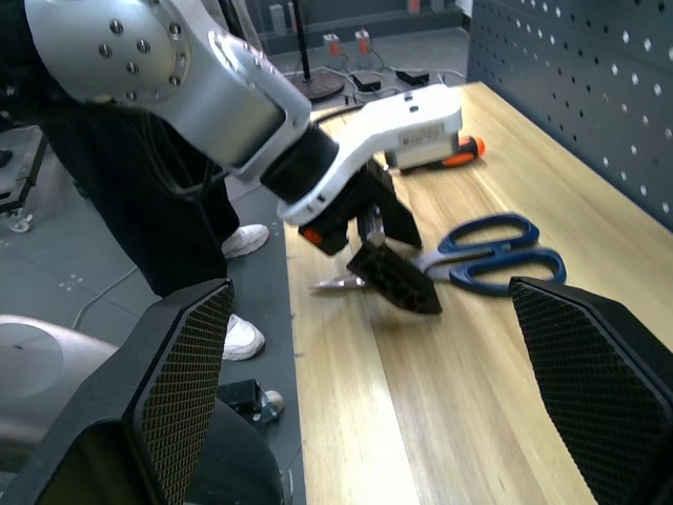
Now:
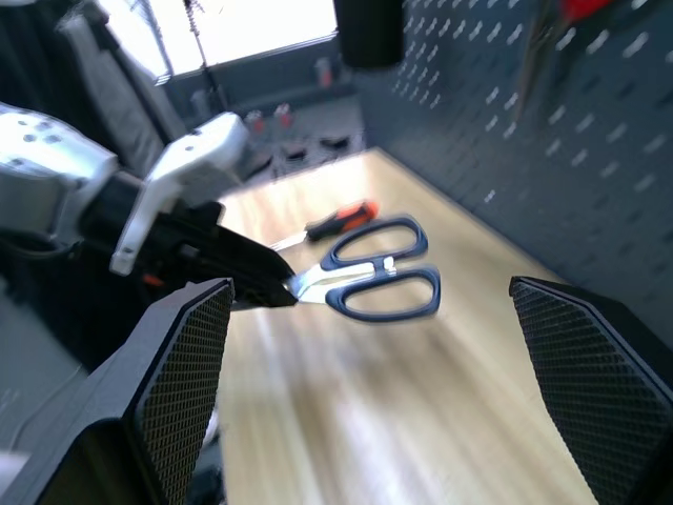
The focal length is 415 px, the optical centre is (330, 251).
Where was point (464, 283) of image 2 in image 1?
[583, 247]
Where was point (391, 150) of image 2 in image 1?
[495, 87]
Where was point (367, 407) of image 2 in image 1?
[459, 364]
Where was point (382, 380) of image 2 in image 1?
[477, 338]
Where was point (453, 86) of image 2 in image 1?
[620, 6]
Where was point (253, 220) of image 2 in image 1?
hidden
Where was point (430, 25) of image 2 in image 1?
out of view
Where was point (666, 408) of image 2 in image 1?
on the gripper
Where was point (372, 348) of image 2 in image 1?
[468, 301]
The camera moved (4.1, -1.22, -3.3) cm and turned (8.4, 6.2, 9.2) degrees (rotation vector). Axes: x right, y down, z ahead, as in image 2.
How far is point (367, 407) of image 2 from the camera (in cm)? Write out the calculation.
Same point in image 1: (459, 364)
Lens distortion: small
With the camera's turn undone = (459, 364) rotated by (-8.4, -6.2, -9.2) degrees = (438, 408)
Shift in x = 438 - 367 = 71 px
Pixels from centre = 438 - 330 = 108 px
Depth = (focal length * move right - pixels from centre * move ahead) / shift = (415 * 4.1 - 108 * (-3.3)) / 71 = (1701.5 - (-356.4)) / 71 = 2057.9 / 71 = 29.0 cm
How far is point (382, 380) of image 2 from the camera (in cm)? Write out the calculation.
Same point in image 1: (477, 338)
Lens distortion: small
With the camera's turn undone = (477, 338) rotated by (-8.4, -6.2, -9.2) degrees = (450, 378)
Shift in x = 450 - 382 = 68 px
Pixels from centre = 450 - 330 = 120 px
Depth = (focal length * move right - pixels from centre * move ahead) / shift = (415 * 4.1 - 120 * (-3.3)) / 68 = (1701.5 - (-396)) / 68 = 2097.5 / 68 = 30.8 cm
